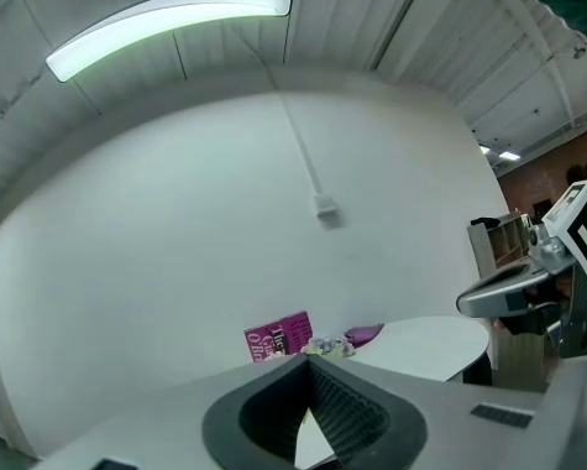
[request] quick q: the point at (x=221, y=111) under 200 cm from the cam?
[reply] Yes.
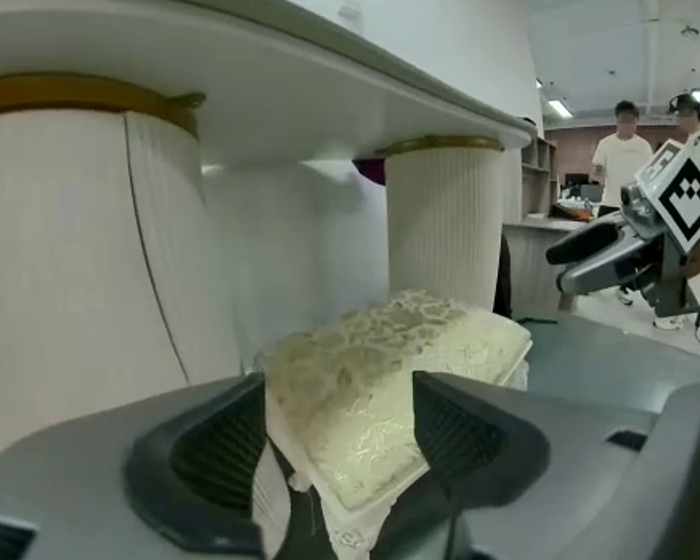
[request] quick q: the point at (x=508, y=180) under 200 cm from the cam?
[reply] Yes.
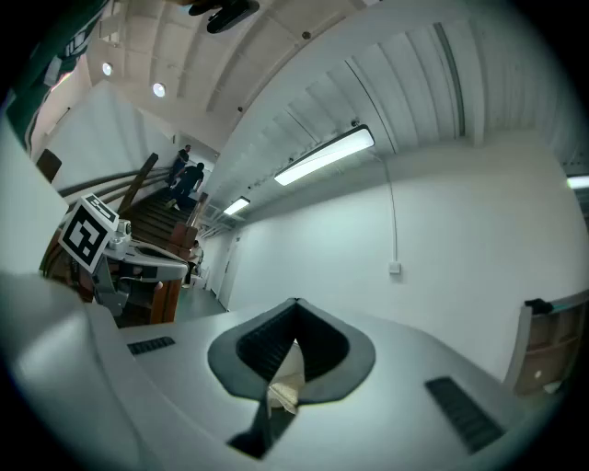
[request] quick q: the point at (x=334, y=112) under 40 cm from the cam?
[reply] No.
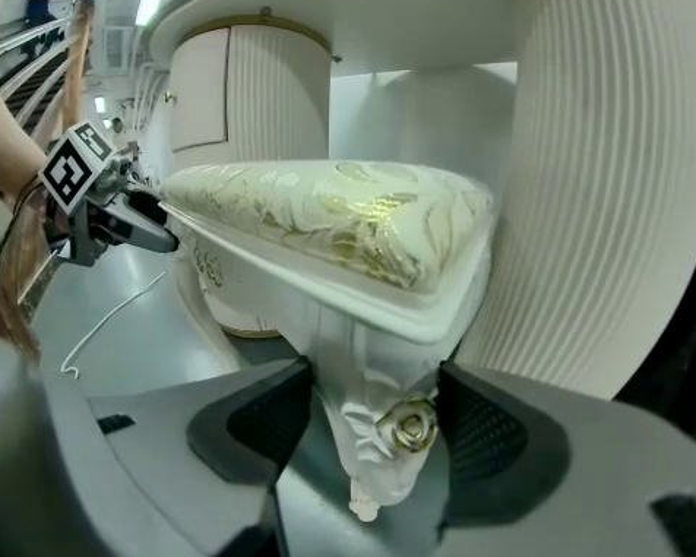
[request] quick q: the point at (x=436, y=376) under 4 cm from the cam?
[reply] No.
